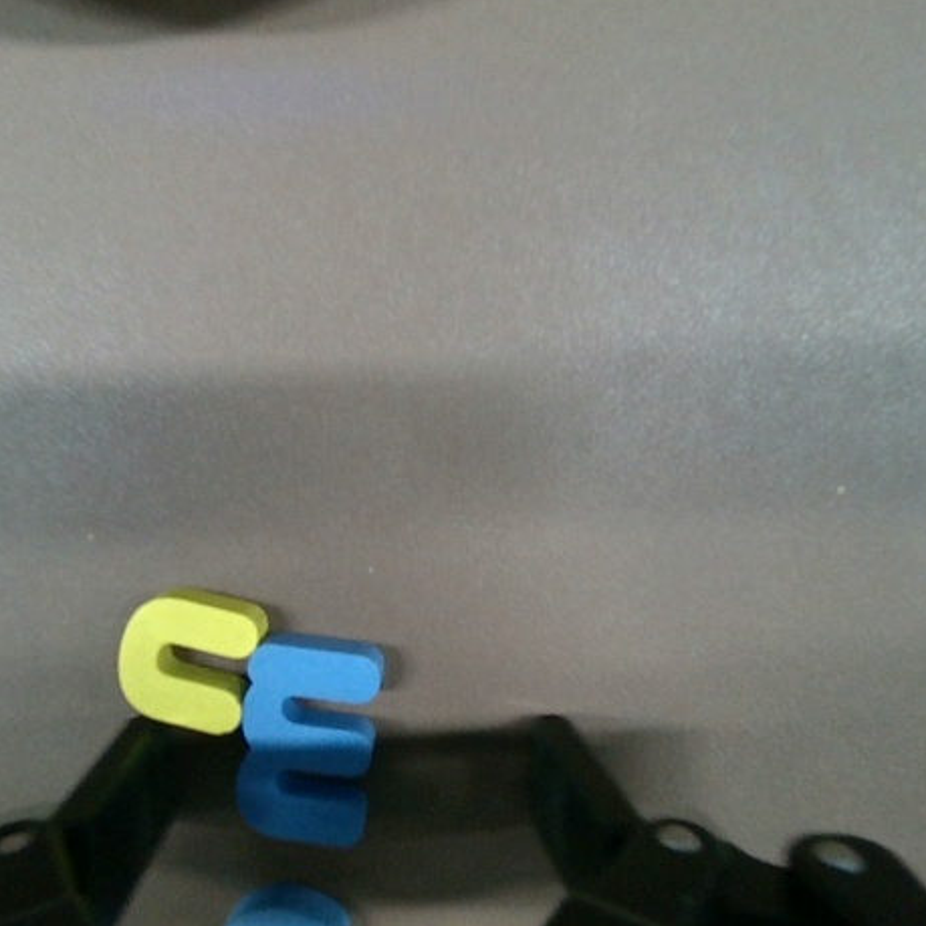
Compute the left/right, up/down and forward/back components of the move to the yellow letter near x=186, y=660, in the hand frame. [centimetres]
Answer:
Left: 3.1 cm, up: 2.1 cm, back: 1.2 cm
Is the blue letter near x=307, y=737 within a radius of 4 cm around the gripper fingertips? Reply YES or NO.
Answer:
YES
